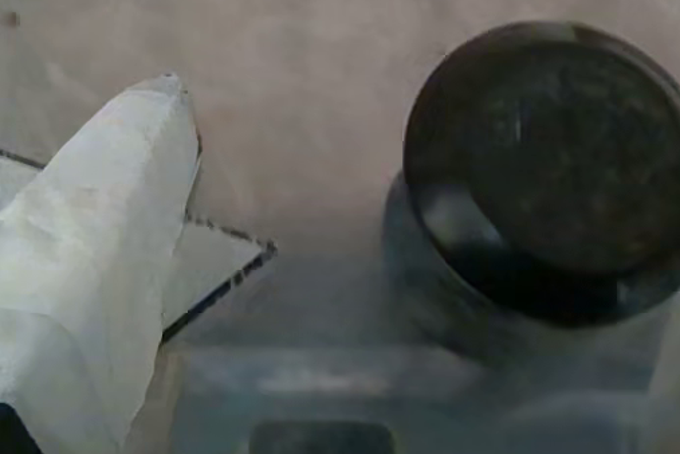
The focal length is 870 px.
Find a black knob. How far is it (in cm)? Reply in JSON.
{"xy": [561, 176], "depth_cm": 11.6}
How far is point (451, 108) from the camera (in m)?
0.120
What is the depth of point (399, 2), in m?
0.152
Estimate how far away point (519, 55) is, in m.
0.125
